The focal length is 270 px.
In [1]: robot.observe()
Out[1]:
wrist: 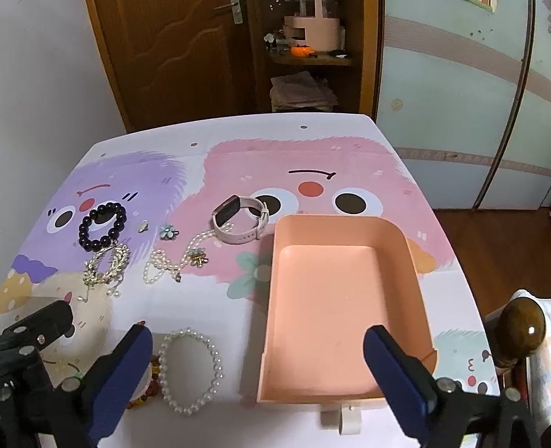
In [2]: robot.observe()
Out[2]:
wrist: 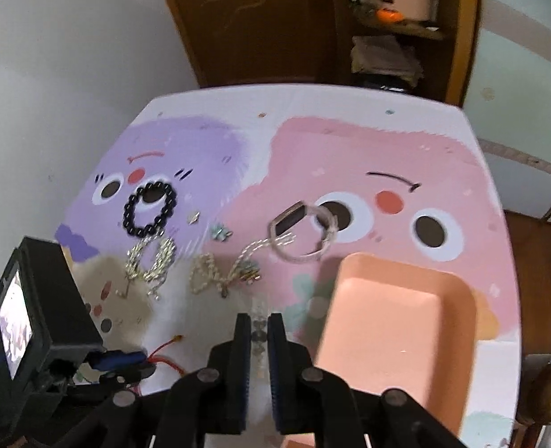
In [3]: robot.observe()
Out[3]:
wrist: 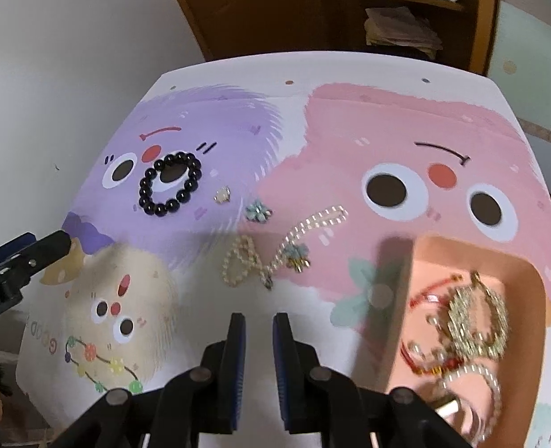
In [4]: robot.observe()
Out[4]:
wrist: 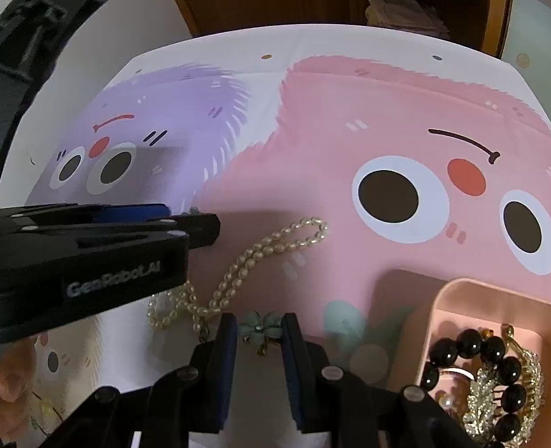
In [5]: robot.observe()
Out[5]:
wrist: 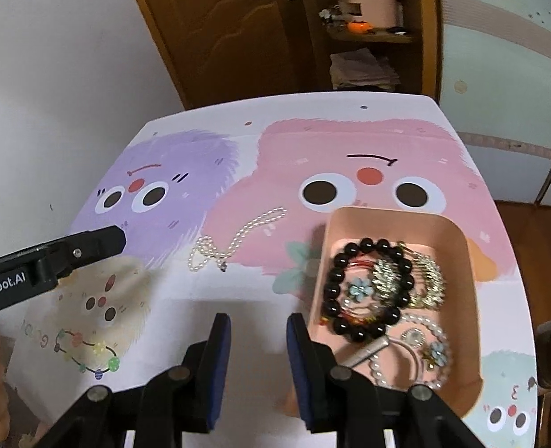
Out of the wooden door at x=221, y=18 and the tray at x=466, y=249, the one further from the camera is the wooden door.
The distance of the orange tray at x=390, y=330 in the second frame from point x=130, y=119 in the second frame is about 49.8 inches.
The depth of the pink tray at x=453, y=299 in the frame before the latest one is 4.2 inches.
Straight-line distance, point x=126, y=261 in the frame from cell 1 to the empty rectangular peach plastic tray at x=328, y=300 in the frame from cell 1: 9.5 inches.
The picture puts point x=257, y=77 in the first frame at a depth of 53.9 inches.
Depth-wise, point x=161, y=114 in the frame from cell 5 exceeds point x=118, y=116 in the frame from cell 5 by 13.2 inches.
